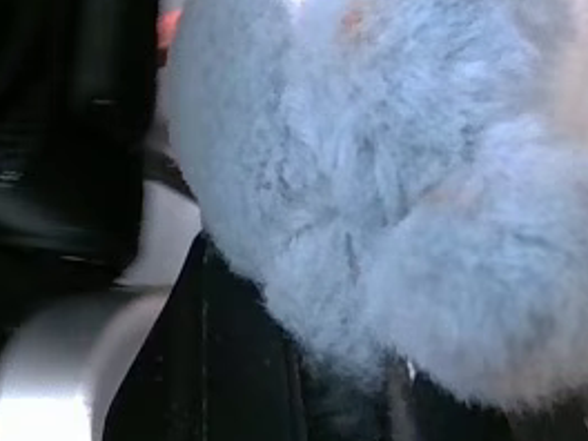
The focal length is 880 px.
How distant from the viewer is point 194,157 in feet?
0.24

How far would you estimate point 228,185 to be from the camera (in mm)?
70

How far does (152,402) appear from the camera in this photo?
0.206 ft

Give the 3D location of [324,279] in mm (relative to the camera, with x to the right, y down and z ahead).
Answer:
(2, 4, 66)

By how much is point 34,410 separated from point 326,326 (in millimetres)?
208

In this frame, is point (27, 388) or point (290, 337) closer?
point (290, 337)

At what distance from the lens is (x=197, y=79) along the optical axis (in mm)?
77

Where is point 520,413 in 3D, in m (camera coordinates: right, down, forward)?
(0.016, 0.013, 0.064)

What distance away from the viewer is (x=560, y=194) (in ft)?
0.20

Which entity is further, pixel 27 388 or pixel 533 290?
pixel 27 388

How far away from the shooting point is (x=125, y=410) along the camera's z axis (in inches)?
2.46

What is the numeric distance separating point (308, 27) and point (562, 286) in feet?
0.09

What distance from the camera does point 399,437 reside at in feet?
0.22

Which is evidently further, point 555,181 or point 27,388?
point 27,388

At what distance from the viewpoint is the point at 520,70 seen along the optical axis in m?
0.06

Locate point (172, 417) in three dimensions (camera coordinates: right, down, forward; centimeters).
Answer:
(-0.9, 1.4, 6.2)

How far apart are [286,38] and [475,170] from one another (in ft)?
0.06

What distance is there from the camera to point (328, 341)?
6.7 centimetres

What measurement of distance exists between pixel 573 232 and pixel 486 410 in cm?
1.4
